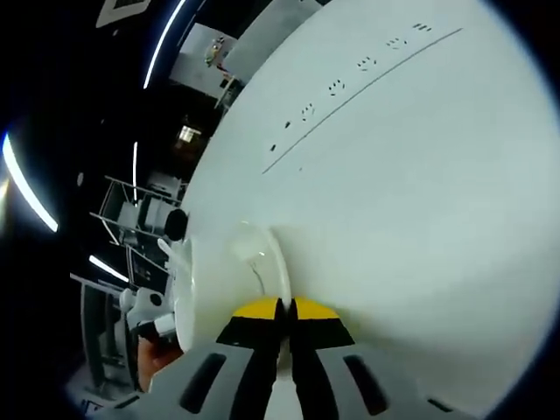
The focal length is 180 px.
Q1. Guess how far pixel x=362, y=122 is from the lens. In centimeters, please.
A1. Maybe 12.1cm.

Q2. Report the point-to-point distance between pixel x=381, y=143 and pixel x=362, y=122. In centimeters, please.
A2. Just about 2.9cm.

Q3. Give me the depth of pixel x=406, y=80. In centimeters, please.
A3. Around 9.1cm.

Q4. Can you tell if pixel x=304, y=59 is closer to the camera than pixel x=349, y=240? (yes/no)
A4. No

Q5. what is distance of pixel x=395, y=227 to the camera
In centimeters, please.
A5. I'd estimate 8.6cm.

